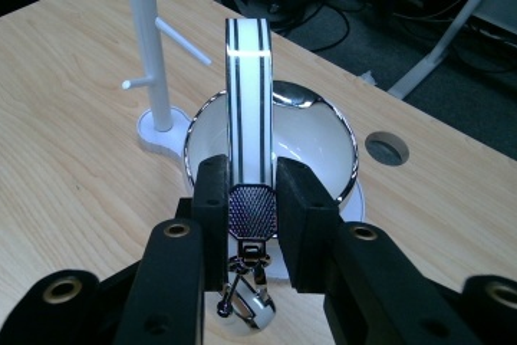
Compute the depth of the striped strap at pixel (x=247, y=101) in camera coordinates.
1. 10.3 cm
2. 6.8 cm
1
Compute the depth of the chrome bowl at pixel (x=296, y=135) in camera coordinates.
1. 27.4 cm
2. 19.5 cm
1
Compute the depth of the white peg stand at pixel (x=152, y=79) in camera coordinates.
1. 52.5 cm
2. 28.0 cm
2
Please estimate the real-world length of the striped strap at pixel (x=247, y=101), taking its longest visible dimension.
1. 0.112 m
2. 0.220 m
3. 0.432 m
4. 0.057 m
4
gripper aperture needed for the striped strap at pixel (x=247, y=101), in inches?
0.6 in
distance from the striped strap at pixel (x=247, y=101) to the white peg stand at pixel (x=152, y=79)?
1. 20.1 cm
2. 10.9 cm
1
